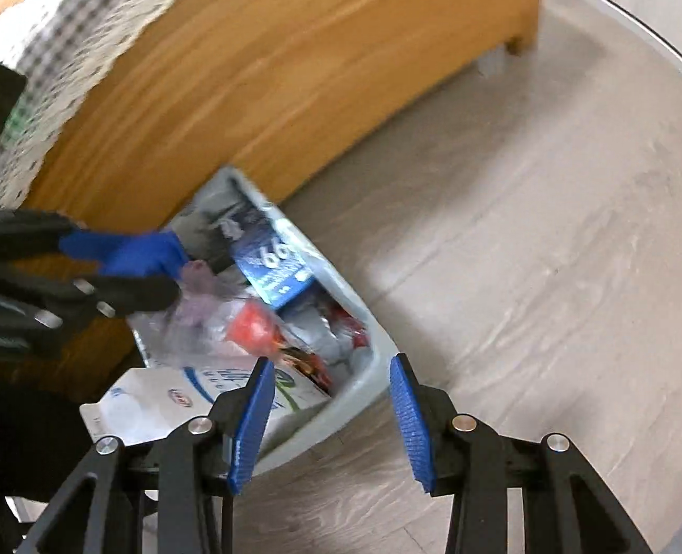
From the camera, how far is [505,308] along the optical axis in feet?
1.185

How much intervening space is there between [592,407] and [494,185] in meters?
0.332

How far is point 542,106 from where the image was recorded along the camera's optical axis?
1.326ft

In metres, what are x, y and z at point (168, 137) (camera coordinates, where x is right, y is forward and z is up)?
(-0.153, 0.238, 0.126)

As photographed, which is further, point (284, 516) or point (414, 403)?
point (284, 516)

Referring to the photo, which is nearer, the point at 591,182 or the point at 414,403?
the point at 414,403

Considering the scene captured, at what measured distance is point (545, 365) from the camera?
12.93 inches

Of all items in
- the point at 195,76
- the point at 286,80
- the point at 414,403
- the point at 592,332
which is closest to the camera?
the point at 414,403

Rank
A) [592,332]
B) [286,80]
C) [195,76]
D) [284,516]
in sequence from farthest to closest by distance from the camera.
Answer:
[284,516]
[592,332]
[286,80]
[195,76]

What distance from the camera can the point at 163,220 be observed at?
307 millimetres

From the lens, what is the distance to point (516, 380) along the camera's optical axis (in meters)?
0.336

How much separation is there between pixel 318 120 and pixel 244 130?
0.096m

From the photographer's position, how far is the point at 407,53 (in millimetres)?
326

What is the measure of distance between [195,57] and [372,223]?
1.017 feet

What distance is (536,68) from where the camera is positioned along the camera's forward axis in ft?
1.386

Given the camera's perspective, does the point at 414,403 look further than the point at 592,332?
No

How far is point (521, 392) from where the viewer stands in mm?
330

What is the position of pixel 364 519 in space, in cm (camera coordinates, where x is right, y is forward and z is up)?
(3.5, 35.0, -33.4)

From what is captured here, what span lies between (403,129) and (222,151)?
0.969 feet

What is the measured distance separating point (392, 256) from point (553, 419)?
30.6 centimetres

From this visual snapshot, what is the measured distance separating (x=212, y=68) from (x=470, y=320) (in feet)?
1.268

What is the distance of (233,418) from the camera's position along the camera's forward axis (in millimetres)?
78

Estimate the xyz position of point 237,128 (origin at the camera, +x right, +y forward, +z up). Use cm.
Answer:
(-10.2, 28.4, 14.8)
